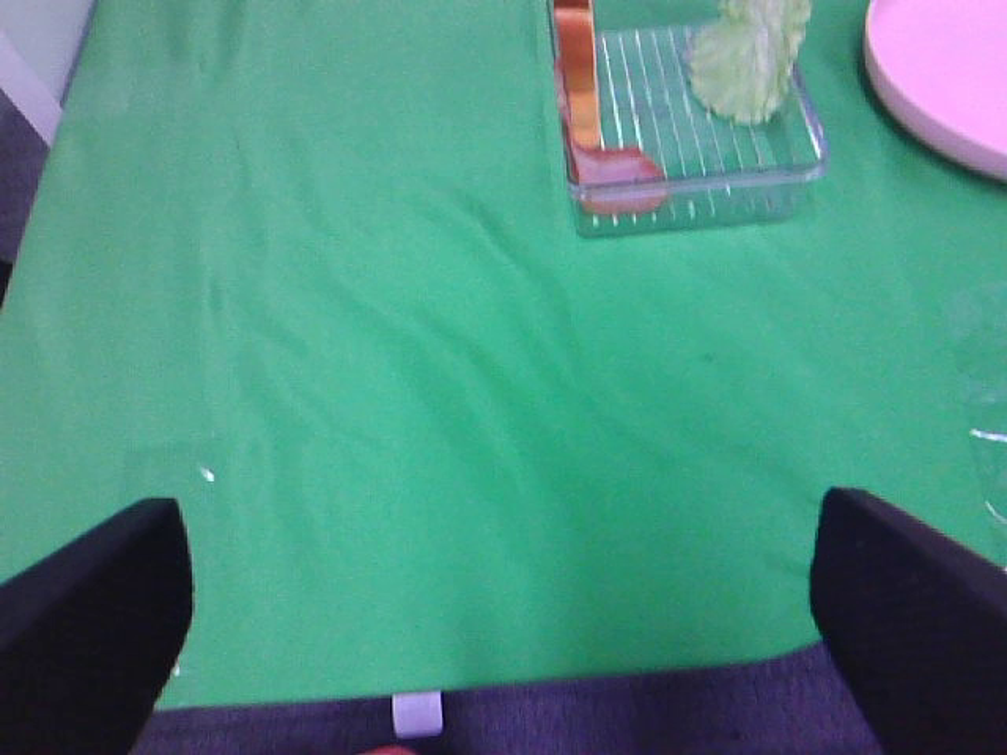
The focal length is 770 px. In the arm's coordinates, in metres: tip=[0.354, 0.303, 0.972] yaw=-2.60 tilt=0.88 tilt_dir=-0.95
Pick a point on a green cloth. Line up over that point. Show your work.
Green cloth: pixel (469, 444)
Where the gripper would land: (536, 697)
Gap right in the picture ≈ -0.031 m
Gap up in the picture ≈ 0.113 m
Picture right, in the arm's axes = (cos(yaw), sin(yaw)) = (cos(-2.60), sin(-2.60)) = (-0.857, -0.516)
Picture up, in the arm's axes = (-sin(yaw), cos(yaw)) = (0.516, -0.857)
Move = gap right × picture right + gap up × picture up = -0.031 × (-0.857, -0.516) + 0.113 × (0.516, -0.857) = (0.085, -0.081) m
New position = tip + move = (0.354, 0.303) + (0.085, -0.081) = (0.439, 0.222) m
Length of the move = √(0.085² + (-0.081)²) = 0.117 m
Lined up before the move (within 0.02 m)? 0.117 ≥ 0.02, so no
